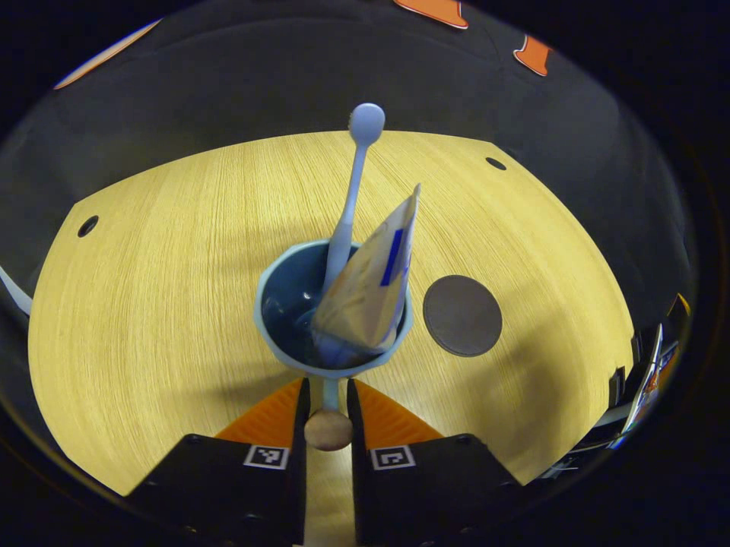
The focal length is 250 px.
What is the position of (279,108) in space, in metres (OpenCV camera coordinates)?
(-0.138, -0.344, 0.324)

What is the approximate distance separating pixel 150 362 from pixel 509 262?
46.7cm

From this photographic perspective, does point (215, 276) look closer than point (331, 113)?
Yes

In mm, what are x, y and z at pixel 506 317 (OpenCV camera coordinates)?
(176, 59, 258)

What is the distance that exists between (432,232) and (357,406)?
26.5 cm

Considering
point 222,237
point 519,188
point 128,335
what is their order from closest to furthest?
1. point 128,335
2. point 222,237
3. point 519,188

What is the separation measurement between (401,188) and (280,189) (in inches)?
7.31

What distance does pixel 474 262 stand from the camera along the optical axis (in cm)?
29.6

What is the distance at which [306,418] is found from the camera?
0.098 meters

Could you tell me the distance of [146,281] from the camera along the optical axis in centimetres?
20.0

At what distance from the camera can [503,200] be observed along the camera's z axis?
0.405 meters

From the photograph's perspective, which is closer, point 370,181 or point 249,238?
point 249,238

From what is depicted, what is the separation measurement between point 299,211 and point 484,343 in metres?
0.286

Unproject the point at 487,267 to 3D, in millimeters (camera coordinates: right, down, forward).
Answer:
(164, -11, 297)

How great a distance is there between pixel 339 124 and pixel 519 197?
422mm

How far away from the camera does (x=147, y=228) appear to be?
24.0cm

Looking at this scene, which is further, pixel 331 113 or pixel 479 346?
pixel 331 113

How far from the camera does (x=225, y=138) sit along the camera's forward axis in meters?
0.338

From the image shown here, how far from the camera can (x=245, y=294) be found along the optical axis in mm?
221

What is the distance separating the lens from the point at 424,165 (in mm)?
413

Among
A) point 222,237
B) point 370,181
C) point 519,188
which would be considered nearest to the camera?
point 222,237

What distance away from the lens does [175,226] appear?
0.822 feet

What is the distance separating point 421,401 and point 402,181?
352 millimetres
